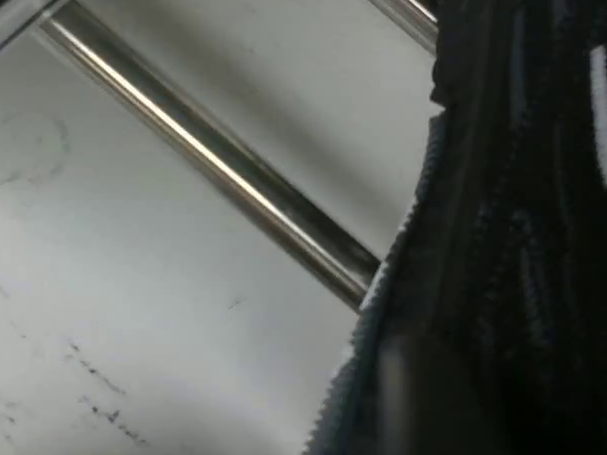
pixel (40, 198) depth: 215 mm
pixel (172, 243) depth: 225 mm
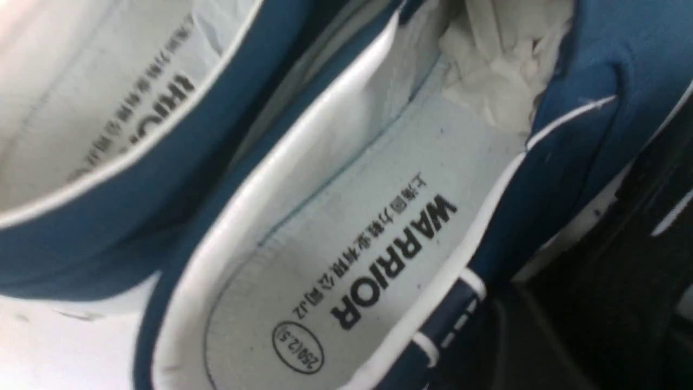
pixel (44, 317) depth: 159 mm
pixel (37, 359) depth: 156 mm
